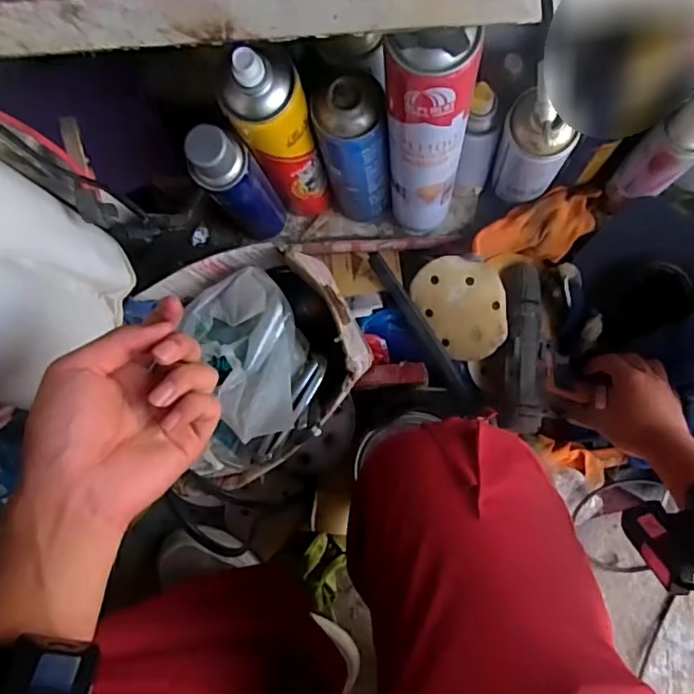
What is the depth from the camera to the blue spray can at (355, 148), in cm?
53.9
